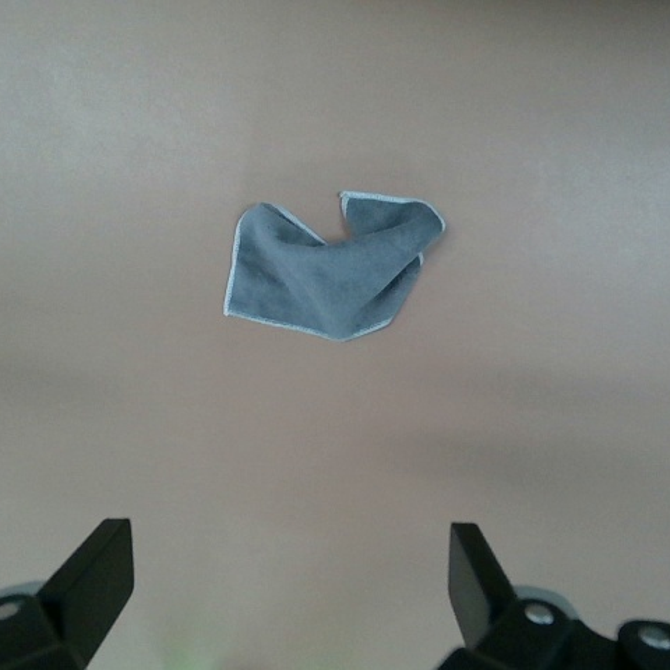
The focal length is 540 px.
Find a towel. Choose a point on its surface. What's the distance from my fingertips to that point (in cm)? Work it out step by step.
Where the fingertips would meet: at (296, 533), depth: about 16.4 cm
Towel: at (328, 272), depth: about 52.7 cm
Forward = object depth - fingertip depth = 52.7 - 16.4 = 36.3 cm
Right of the fingertips: about 0.8 cm
Down from the fingertips: about -12.2 cm
Distance = sqrt(forward^2 + right^2 + down^2) = sqrt(36.3^2 + 0.8^2 + (-12.2)^2) = 38.3 cm
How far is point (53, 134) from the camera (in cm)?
53.6
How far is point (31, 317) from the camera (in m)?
0.575
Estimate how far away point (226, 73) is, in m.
0.525
